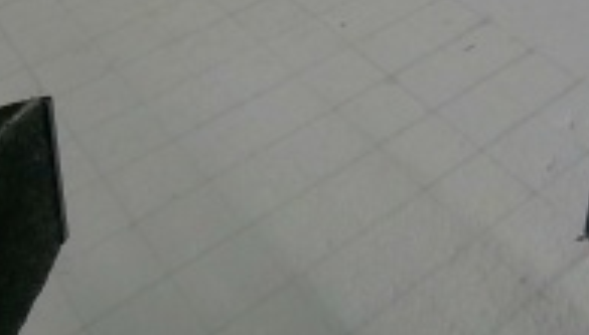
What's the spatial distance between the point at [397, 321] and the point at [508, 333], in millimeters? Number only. 26
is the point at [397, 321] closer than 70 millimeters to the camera No
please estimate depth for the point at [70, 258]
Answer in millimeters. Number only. 172
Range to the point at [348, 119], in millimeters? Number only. 203
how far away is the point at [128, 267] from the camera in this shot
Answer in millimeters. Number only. 171
